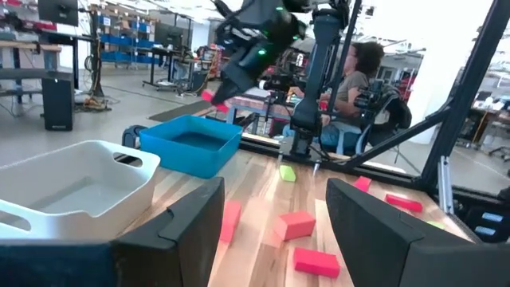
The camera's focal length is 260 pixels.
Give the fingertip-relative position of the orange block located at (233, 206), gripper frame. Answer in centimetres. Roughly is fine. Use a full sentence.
Reaching the orange block located at (233, 206) means the fingers travel 5 centimetres to the left, 18 centimetres down and 26 centimetres forward.
